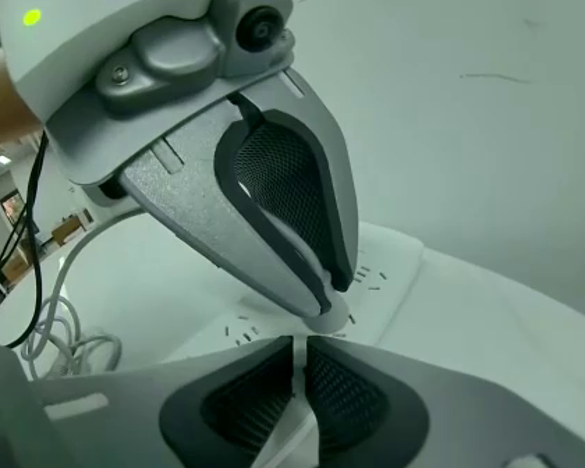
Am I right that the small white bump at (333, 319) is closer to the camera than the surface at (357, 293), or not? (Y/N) Y
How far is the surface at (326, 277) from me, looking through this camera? 114 millimeters
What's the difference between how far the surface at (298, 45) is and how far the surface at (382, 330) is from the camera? 51 millimeters
